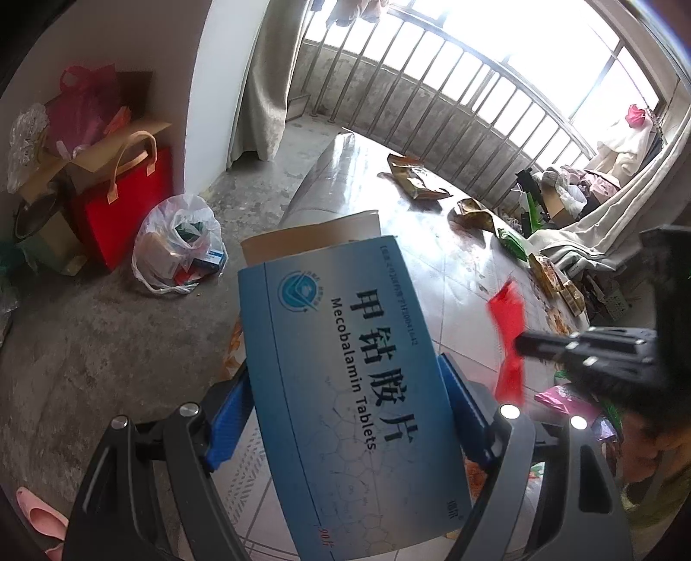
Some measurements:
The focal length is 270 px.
Depth of the spot at pixel (120, 237) from the viewer?
Answer: Somewhere near 56.7 cm.
Estimate the camera's range to the blue medicine box at (350, 380).
Answer: I'd estimate 9.0 cm.
whats closer to the camera the spot at pixel (316, 147) or the red gift bag at (125, 207)
Answer: The red gift bag at (125, 207) is the nearer one.
Tell me whether the table at (432, 268) is closer to the camera than the green packet at (512, 244).
Answer: Yep
